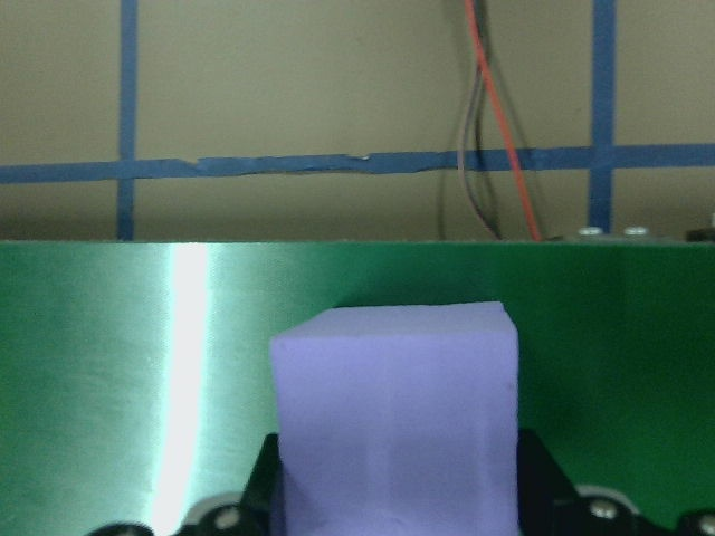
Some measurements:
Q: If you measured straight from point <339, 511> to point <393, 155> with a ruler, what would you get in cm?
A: 16.6 cm.
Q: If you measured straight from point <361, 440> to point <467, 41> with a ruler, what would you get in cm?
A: 19.1 cm.
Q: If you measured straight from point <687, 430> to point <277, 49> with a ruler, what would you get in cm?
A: 24.0 cm.
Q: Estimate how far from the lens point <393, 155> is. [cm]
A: 25.1 cm.
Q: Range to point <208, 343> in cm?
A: 19.8 cm.
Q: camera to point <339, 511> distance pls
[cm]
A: 13.8 cm.
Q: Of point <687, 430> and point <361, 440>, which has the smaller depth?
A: Point <361, 440>.
